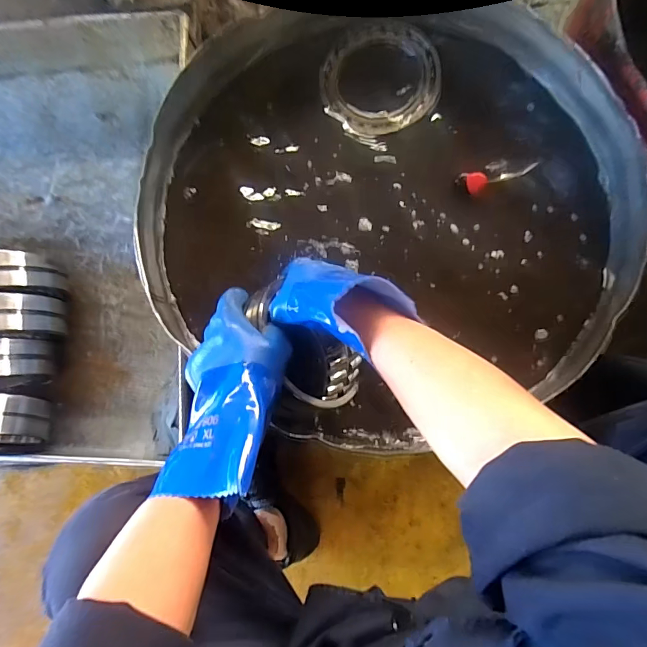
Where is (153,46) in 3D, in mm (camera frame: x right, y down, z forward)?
(-296, -481, 724)

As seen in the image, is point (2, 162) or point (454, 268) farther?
point (2, 162)

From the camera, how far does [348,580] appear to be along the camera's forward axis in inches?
29.52

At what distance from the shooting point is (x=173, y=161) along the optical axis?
1.819 ft

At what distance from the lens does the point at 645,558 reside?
0.167 metres

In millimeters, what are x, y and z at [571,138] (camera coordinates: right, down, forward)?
(318, -238, 535)

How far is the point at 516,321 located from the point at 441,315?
8.8cm

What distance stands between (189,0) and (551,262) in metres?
0.830

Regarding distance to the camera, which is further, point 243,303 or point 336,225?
point 336,225

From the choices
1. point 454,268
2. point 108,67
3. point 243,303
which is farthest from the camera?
point 108,67

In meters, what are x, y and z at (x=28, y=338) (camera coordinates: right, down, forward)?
(-0.457, 0.024, 0.646)

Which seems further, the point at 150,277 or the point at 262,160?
the point at 262,160

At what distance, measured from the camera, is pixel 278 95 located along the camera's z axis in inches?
22.17

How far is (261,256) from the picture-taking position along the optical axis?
21.01 inches

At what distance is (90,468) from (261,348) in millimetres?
621

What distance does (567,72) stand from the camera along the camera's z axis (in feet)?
1.662

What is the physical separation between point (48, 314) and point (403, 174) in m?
0.588

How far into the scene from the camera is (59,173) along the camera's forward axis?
0.764 meters

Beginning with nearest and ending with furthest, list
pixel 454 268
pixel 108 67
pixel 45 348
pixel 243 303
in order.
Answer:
pixel 243 303
pixel 454 268
pixel 45 348
pixel 108 67

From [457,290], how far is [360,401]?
0.181 meters

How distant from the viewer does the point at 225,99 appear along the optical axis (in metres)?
0.568

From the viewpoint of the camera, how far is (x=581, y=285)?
502 millimetres

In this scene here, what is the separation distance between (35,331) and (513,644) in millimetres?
721
